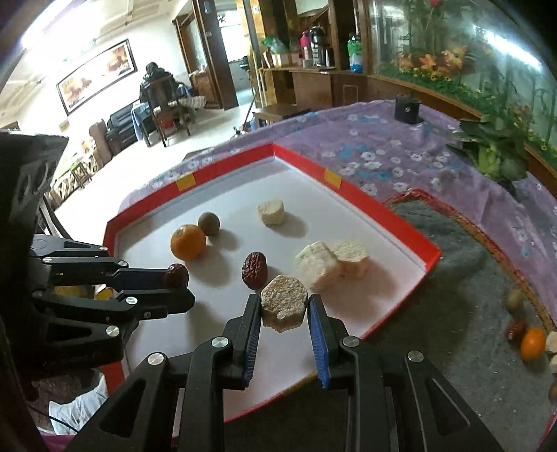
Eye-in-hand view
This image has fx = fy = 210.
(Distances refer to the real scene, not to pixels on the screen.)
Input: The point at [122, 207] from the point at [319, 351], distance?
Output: 0.369 meters
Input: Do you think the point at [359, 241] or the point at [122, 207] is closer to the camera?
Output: The point at [359, 241]
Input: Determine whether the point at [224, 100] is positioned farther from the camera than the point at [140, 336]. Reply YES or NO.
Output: YES
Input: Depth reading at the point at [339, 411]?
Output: 0.105 meters
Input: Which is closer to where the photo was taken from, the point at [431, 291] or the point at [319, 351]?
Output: The point at [319, 351]
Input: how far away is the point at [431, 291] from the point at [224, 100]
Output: 3.868 meters
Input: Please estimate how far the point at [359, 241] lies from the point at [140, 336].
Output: 0.206 meters
